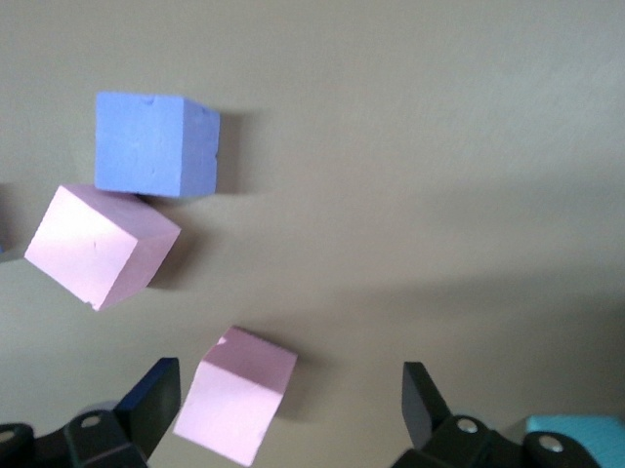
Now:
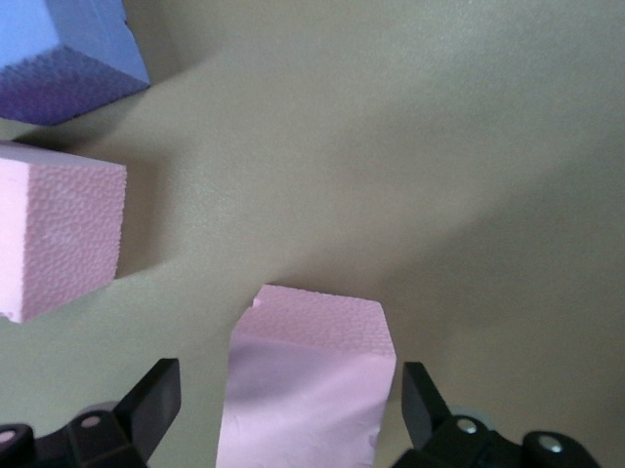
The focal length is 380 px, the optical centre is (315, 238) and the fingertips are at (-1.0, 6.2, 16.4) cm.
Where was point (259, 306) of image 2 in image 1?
[222, 343]
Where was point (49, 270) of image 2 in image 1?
[120, 285]
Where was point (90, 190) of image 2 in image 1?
[157, 246]
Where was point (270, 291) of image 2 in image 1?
[232, 332]
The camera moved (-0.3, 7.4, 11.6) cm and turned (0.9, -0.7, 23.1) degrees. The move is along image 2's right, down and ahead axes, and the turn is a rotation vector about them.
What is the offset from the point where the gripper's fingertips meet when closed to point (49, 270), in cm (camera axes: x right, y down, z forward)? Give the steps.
Match in image 1: (120, 285)
Lens distortion: small
With the camera's turn undone = (120, 285) rotated by (-0.9, 0.7, -23.1) degrees = (160, 362)
Shift in x = 160 - 49 = 111 px
Pixels from centre = 160 - 315 = -155 px
Depth = (focal length × move right - pixels from centre × move ahead) / shift = (380 × (-0.3) - (-155) × 11.6) / 111 = (-114 - (-1798)) / 111 = 1684 / 111 = 15.2 cm
Right of the camera ≈ -10.8 cm
Down from the camera ≈ 1.3 cm
From the fingertips = (right, down, depth) - fingertips = (-10.8, 1.3, 15.2) - (-1.0, 6.2, 16.4) = (-9.8, -4.9, -1.2) cm
Would the fingertips close on that exact spot? no
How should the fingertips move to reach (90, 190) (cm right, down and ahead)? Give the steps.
Match in image 1: (157, 246)
Lens distortion: small
With the camera's turn undone = (157, 246) rotated by (-0.9, 0.7, -23.1) degrees = (179, 312)
Shift in y = 312 - 190 = 122 px
Pixels from centre = 312 - 238 = 74 px
Depth = (focal length × move down - pixels from centre × move ahead) / shift = (380 × 7.4 - 74 × 11.6) / 122 = (2812 - 858.4) / 122 = 1953.6 / 122 = 16.0 cm
Right of the camera = (x - centre x) × depth / focal length = (90 - 315) × 16.0 / 380 = -9.5 cm
Down from the camera = (y - centre y) × depth / focal length = (190 - 238) × 16.0 / 380 = -2.0 cm
From the fingertips = (right, down, depth) - fingertips = (-9.5, -2.0, 16.0) - (-1.0, 6.2, 16.4) = (-8.5, -8.2, -0.4) cm
Would the fingertips close on that exact spot? no
